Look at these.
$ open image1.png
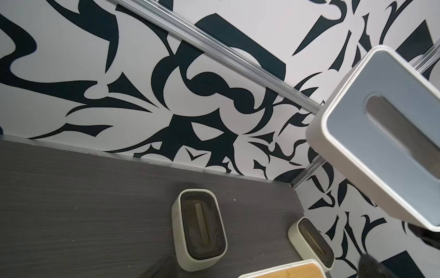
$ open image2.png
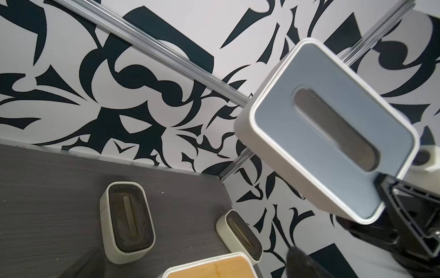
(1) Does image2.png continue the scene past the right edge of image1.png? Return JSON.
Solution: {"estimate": "yes"}
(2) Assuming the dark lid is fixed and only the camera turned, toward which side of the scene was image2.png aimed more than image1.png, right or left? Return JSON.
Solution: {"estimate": "right"}
